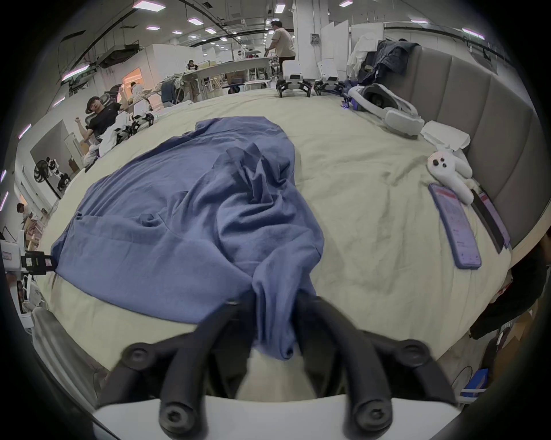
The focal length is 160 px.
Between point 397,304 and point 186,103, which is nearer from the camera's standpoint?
point 397,304

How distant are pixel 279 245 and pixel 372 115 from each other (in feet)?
1.761

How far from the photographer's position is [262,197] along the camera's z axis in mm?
229

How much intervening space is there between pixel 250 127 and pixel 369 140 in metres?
0.263

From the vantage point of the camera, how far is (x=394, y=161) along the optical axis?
24.2cm

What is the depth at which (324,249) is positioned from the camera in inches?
6.19

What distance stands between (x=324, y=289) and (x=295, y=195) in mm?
139

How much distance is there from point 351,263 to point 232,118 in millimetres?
414

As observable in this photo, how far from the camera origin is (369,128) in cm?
33.3

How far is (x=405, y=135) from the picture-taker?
32.3cm

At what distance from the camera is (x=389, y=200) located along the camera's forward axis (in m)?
0.187

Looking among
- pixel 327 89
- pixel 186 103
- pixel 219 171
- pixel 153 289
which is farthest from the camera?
pixel 186 103

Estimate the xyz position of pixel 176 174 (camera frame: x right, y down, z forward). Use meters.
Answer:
(-0.175, -0.080, 0.245)

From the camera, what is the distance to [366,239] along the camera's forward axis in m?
0.156

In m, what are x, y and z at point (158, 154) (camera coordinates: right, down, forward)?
(-0.290, -0.162, 0.314)

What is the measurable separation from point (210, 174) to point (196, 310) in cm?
18.6

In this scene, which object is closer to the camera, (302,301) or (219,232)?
(302,301)

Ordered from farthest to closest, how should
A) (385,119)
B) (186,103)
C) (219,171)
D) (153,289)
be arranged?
(186,103), (385,119), (219,171), (153,289)

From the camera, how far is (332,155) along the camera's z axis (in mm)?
252

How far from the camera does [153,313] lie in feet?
0.398

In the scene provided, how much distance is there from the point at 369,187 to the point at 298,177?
0.104m

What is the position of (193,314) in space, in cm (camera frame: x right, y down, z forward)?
(-9.6, 11.0, 15.3)
